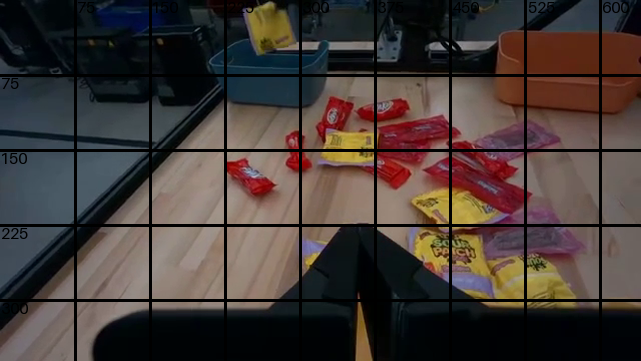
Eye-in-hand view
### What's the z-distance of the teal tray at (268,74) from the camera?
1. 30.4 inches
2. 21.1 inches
2

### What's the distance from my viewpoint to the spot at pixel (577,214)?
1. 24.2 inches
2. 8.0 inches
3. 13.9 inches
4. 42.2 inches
3

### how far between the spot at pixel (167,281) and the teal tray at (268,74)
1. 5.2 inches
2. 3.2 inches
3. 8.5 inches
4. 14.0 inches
4

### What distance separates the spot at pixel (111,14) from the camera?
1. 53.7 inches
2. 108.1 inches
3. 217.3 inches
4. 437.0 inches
2

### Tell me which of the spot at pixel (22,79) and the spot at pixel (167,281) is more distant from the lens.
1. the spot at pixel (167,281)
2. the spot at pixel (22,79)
2

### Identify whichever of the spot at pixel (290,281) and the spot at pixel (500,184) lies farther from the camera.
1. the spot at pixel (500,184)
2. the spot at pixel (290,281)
1

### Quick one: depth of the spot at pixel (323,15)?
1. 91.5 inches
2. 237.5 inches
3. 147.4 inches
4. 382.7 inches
3

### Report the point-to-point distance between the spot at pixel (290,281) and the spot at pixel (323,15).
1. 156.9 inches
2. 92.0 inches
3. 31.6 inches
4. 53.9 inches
1

